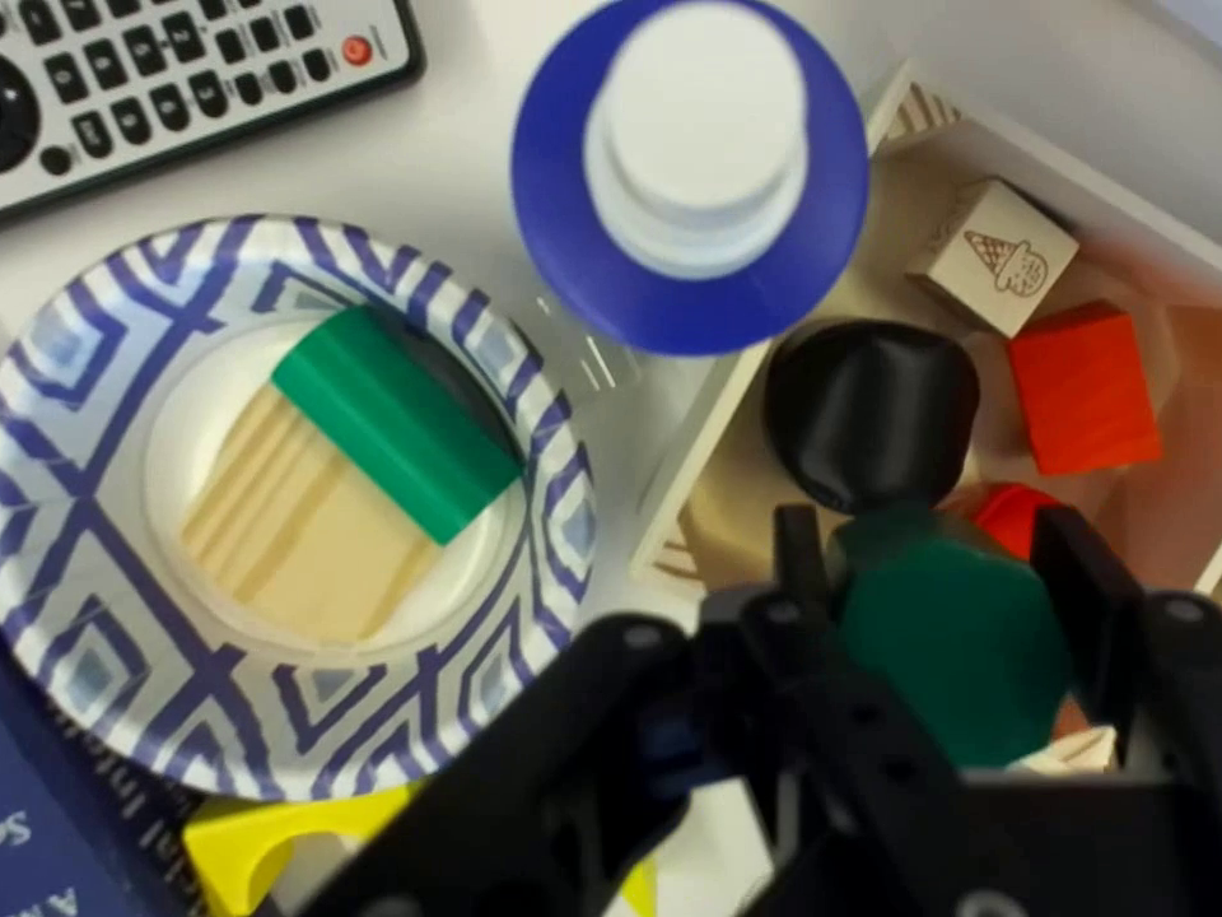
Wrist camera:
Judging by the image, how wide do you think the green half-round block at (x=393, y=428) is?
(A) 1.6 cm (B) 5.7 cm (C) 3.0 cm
(C) 3.0 cm
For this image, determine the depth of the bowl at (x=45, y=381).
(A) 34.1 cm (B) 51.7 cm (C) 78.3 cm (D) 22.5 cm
(D) 22.5 cm
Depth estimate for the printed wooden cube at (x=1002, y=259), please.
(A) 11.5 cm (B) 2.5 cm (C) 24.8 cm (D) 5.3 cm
(C) 24.8 cm
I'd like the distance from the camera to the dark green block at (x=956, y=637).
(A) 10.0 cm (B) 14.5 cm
(B) 14.5 cm
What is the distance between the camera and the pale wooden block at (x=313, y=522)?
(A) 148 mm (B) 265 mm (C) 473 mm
(B) 265 mm
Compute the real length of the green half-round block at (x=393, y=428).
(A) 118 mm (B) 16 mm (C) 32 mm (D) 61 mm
(D) 61 mm
